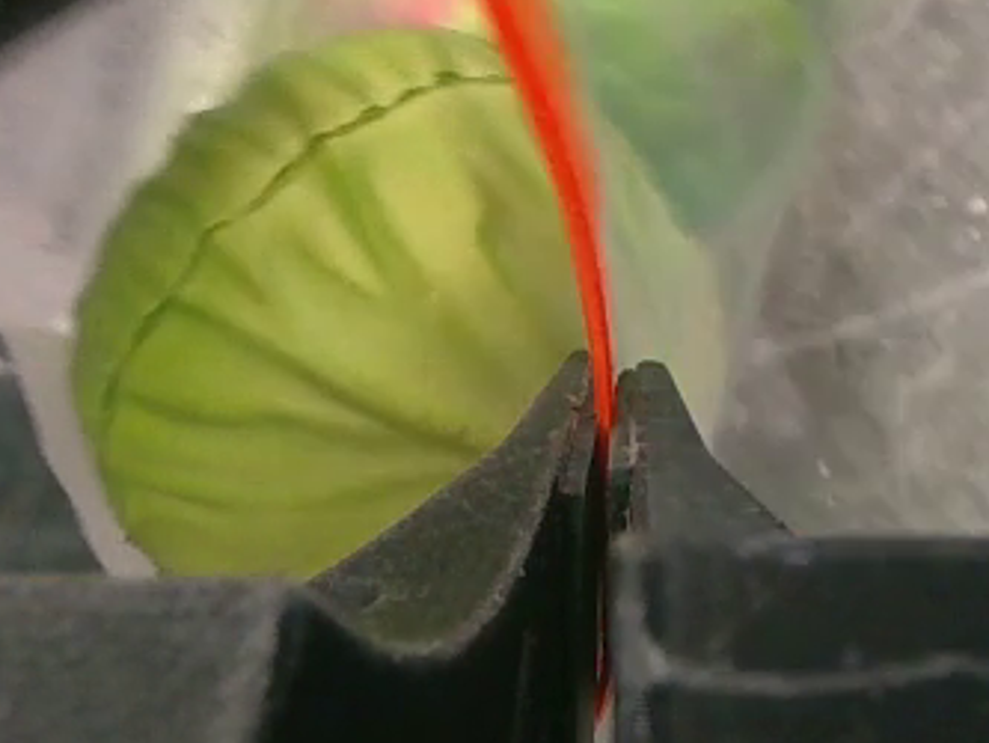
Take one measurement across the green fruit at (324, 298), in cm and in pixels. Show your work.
True span ≈ 7.3 cm
Opposite edges: (100, 459), (535, 148)
Span in pixels = sqrt((535 - 100)^2 + (459 - 148)^2) = 535 px
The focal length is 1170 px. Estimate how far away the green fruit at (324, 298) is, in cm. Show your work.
Distance from the camera = focal length * true span / span in pixels = 1170 * 7.3 / 535 = 16.0 cm
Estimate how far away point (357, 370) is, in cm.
15.0
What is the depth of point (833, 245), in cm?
40.9
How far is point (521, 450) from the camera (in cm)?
10.6
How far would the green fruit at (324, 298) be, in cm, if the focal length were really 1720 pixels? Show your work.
Distance from the camera = focal length * true span / span in pixels = 1720 * 7.3 / 535 = 23.5 cm
